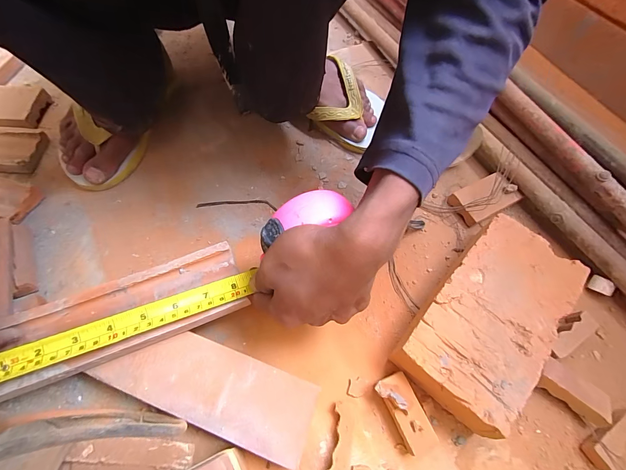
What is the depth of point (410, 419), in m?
0.26
